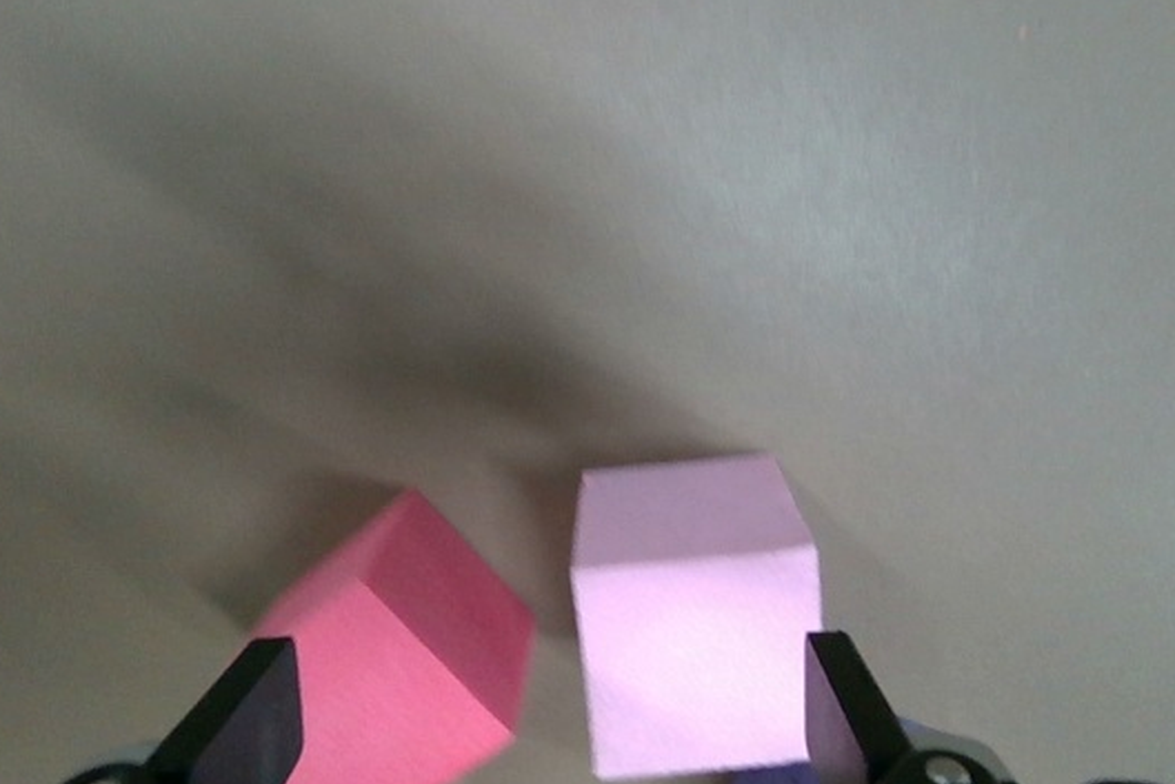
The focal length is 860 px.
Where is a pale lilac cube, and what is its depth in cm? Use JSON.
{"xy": [696, 607], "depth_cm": 21.0}
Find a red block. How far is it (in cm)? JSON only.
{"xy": [396, 674], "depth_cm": 22.0}
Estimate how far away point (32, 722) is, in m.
0.28
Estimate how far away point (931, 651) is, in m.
0.28
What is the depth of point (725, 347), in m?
0.26
